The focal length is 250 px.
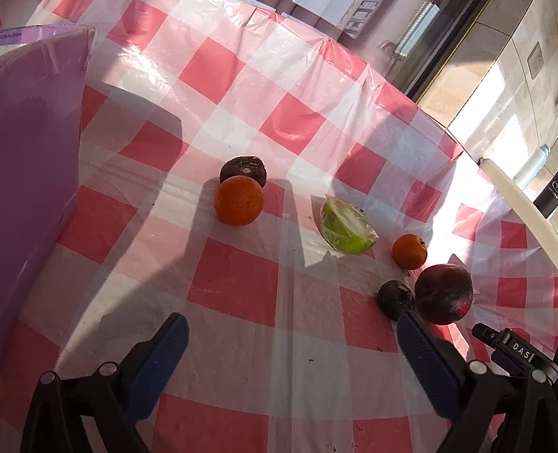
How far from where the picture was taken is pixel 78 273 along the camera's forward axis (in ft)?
0.366

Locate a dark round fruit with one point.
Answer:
(243, 169)

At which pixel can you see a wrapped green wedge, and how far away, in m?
(346, 231), 0.211 m

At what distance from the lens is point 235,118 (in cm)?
25.8

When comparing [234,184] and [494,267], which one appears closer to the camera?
[234,184]

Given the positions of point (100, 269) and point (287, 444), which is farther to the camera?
point (100, 269)

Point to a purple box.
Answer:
[14, 171]

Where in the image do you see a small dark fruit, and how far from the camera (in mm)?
(396, 300), 199 mm

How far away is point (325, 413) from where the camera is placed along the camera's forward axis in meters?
0.118

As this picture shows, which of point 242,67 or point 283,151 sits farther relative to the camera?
point 283,151

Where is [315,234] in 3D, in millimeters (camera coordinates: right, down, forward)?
(36, 7, 244)

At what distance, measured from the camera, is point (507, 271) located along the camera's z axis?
29.4 cm

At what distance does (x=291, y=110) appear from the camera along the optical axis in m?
0.260

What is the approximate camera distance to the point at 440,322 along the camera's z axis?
206 millimetres

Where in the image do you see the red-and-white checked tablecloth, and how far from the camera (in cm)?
(233, 282), 16.2 cm

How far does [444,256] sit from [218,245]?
1.140 ft

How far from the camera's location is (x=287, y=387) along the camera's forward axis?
12.3 centimetres

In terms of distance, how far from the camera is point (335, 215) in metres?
0.217

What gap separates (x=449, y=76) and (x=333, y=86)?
0.377m

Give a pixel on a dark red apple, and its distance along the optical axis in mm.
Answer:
[444,293], 202 mm

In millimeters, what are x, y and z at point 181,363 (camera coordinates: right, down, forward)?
(-50, 68, 109)

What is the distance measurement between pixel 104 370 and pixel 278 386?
0.312 feet

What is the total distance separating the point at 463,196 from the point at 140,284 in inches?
16.90
